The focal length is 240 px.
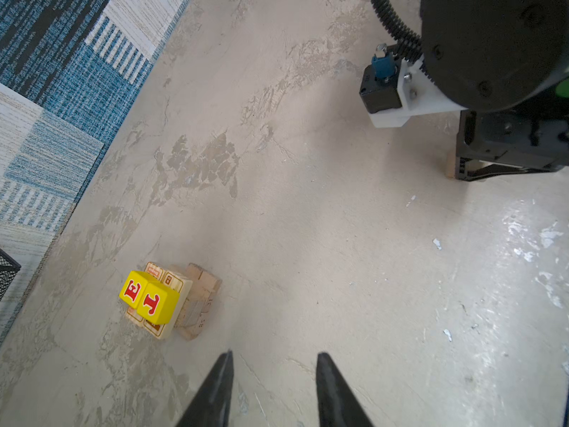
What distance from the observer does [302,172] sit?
329 millimetres

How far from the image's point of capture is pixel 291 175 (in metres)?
0.332

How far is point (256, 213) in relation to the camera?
0.332 metres

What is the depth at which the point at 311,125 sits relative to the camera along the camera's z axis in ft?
1.132

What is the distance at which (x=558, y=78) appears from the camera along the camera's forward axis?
0.292 feet

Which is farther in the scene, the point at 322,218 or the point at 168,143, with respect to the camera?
the point at 168,143

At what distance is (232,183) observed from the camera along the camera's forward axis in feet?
1.178

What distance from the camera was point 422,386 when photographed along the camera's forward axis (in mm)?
230

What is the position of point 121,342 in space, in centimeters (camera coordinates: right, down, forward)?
(-23.6, 17.4, 34.2)

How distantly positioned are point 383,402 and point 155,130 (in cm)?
51.3

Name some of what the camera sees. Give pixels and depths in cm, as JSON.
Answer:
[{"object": "tower", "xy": [171, 301], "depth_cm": 24.3}]

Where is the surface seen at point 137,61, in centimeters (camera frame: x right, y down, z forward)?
(-33.6, -32.4, 52.1)

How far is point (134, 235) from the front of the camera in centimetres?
39.1

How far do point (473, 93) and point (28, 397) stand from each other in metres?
0.635

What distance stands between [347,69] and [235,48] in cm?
22.9

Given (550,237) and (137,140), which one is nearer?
(550,237)

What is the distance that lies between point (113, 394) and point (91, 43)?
0.572 meters

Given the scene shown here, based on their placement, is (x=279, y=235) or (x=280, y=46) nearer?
(x=279, y=235)
